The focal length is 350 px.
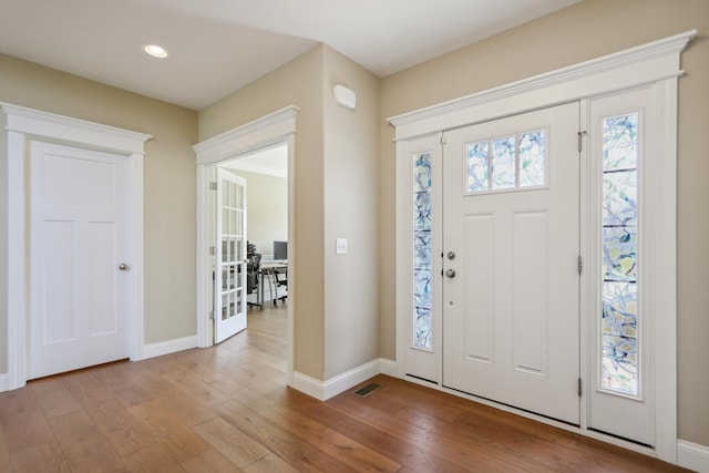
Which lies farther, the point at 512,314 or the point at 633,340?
the point at 512,314

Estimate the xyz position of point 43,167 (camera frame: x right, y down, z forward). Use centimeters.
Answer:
(-267, -59, 298)

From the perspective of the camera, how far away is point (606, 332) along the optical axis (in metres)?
2.04

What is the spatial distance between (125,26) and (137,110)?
4.09 feet

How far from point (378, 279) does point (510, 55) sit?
198 centimetres

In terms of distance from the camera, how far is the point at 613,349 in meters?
2.03

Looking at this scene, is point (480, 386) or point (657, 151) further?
point (480, 386)

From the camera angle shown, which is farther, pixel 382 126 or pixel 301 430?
pixel 382 126

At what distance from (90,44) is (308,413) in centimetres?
316

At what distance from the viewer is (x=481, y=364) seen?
2.51m

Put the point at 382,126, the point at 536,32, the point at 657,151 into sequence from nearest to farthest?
1. the point at 657,151
2. the point at 536,32
3. the point at 382,126

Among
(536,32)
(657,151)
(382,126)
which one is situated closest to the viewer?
(657,151)

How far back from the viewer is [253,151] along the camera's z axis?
326cm

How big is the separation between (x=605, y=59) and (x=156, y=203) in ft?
12.9

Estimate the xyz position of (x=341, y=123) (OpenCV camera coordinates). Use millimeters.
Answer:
(-101, -896, 2746)

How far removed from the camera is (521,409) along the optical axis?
7.62ft

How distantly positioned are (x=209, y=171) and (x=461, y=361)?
3.21 metres

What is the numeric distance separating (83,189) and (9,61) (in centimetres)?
109

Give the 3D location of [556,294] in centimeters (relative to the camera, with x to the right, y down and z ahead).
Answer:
(129, 37, 220)

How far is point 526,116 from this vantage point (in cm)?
232

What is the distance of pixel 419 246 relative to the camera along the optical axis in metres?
2.88

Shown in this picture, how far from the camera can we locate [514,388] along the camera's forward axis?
2.36 m

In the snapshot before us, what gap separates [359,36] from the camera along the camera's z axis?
8.29 ft
